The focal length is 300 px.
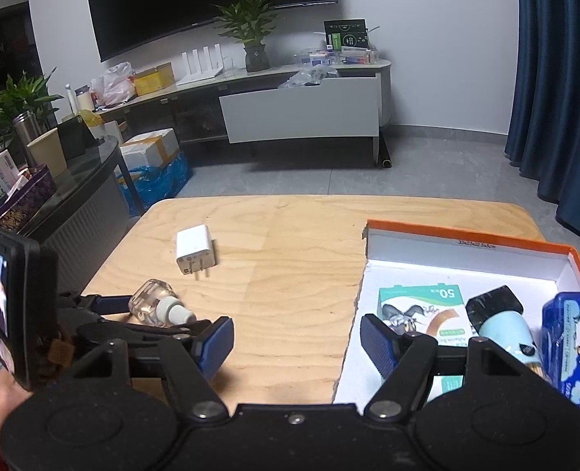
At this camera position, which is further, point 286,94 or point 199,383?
point 286,94

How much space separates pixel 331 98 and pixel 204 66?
77.6cm

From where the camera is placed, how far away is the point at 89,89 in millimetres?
1256

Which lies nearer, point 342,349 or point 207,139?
point 342,349

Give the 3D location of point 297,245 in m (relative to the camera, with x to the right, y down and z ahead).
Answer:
(0.008, 0.010, 0.335)

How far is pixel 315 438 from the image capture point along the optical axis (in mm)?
47

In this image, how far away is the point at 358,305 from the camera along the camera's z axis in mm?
258

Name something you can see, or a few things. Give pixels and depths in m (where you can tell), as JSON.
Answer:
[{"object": "pale blue cylinder", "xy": [506, 329], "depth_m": 0.167}, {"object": "orange-rimmed box", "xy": [465, 243], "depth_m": 0.249}, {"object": "blue tin", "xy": [576, 349]}, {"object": "green carton", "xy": [421, 309], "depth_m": 0.206}]

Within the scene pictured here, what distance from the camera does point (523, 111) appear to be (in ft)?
3.23

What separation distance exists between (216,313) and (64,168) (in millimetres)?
596

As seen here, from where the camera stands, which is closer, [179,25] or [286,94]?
[286,94]

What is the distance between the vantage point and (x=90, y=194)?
0.49m

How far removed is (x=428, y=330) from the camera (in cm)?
19.1

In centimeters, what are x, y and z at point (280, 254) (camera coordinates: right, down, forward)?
(-1.0, 2.1, 32.7)

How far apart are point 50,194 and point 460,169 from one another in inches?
55.92

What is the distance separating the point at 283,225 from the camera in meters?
0.37

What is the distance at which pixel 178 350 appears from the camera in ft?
0.27

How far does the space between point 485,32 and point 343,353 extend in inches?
62.17
